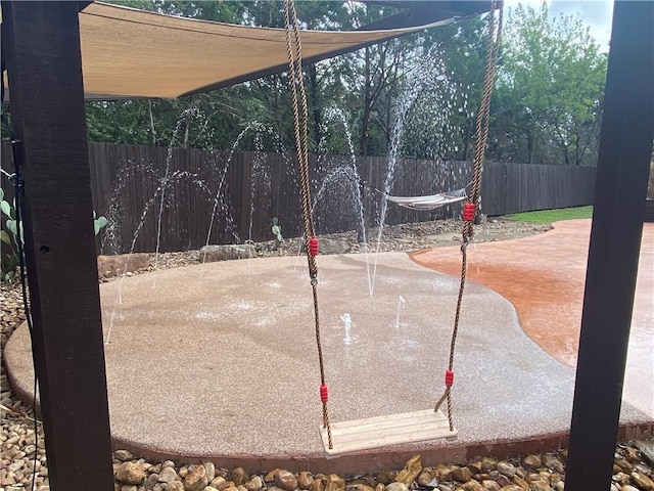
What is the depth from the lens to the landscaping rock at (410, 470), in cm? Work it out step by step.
Opposite edges: (420, 455), (400, 482)
True size parallel to the image plane ≈ 11.5 cm
Size in the image = √((420 - 400)² + (482 - 455)²) = 34 px
Focal length ≈ 450 px
Distance = focal length × true size / size in the image = 450 × 11.5 / 34 = 152.2 cm
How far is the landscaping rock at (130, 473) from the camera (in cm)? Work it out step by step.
Opposite edges: (115, 474), (146, 474)
True size parallel to the image plane ≈ 10.3 cm
Size in the image = 146 - 115 = 31 px
Distance = focal length × true size / size in the image = 450 × 10.3 / 31 = 149.5 cm
